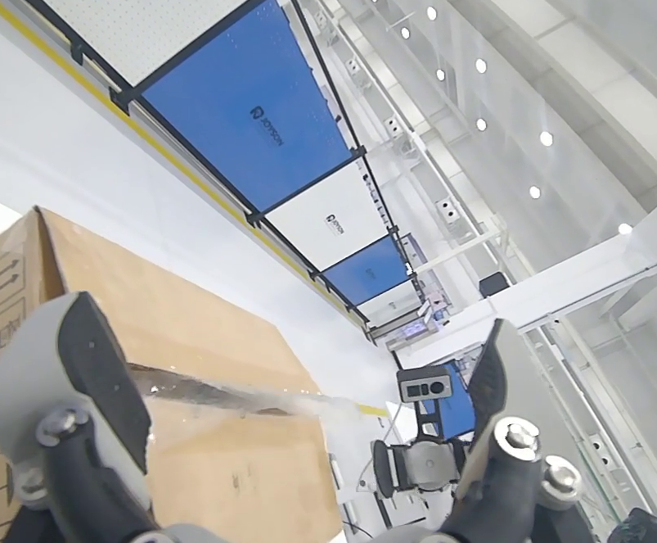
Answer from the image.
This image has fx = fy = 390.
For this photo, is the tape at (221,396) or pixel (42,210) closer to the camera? Pixel (42,210)
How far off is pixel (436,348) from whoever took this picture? ~595 cm
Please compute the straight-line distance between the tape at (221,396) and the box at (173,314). ~7 cm
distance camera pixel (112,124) ~202 cm
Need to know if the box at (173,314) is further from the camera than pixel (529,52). No
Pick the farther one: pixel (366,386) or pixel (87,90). Pixel (366,386)
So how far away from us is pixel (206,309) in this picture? ~33 cm
